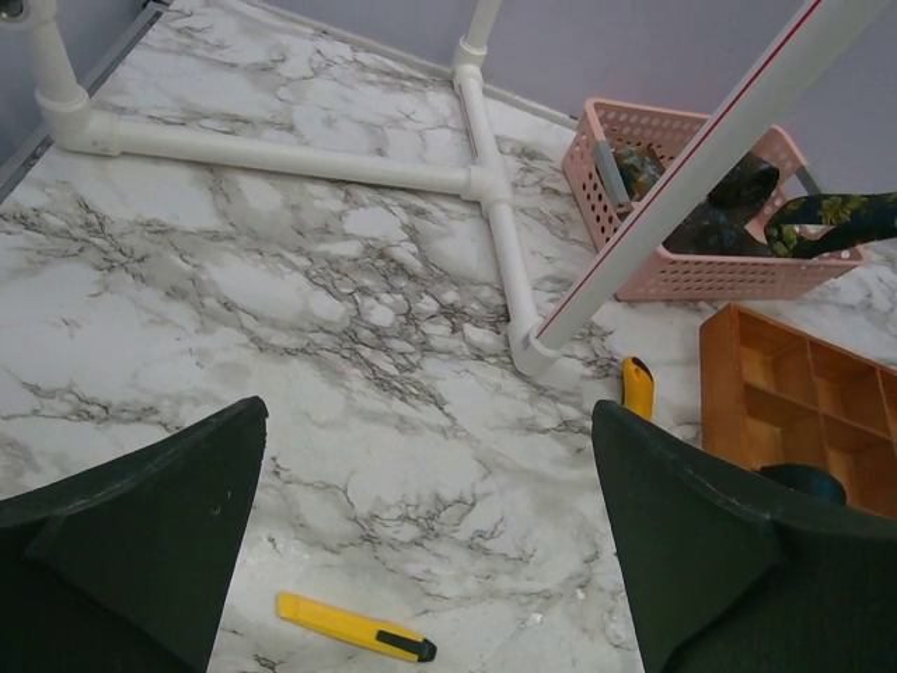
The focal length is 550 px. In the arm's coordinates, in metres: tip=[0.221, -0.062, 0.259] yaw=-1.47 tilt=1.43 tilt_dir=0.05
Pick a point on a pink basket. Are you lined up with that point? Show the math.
Pink basket: at (667, 276)
Where the gripper would land, going straight down: (323, 567)
Gap right in the image ≈ 0.285 m
Gap up in the image ≈ 0.263 m
Image right, in the arm's axes = (cos(yaw), sin(yaw)) = (cos(-1.47), sin(-1.47)) = (0.101, -0.995)
Image up, in the arm's axes = (-sin(yaw), cos(yaw)) = (0.995, 0.101)
Move = gap right × image right + gap up × image up = 0.285 × (0.101, -0.995) + 0.263 × (0.995, 0.101) = (0.290, -0.257) m
Goal = tip + move = (0.221, -0.062) + (0.290, -0.257) = (0.511, -0.319) m
Distance to move = √(0.290² + (-0.257)²) = 0.387 m
Lined up (within 0.02 m)? 0.387 ≥ 0.02, so no
